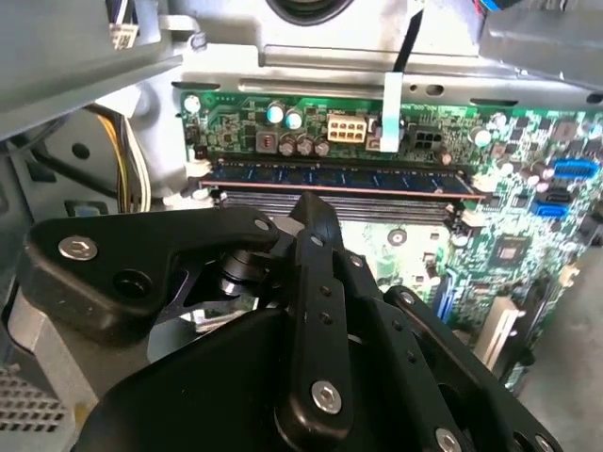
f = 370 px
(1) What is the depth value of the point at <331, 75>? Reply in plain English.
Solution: The distance from the camera to the point at <331, 75> is 19.3 cm.
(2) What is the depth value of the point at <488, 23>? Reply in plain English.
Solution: The distance from the camera to the point at <488, 23> is 17.5 cm.
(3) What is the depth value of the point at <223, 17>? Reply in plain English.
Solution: The distance from the camera to the point at <223, 17> is 18.4 cm.
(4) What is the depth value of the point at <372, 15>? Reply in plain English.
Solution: The distance from the camera to the point at <372, 15> is 18.2 cm.
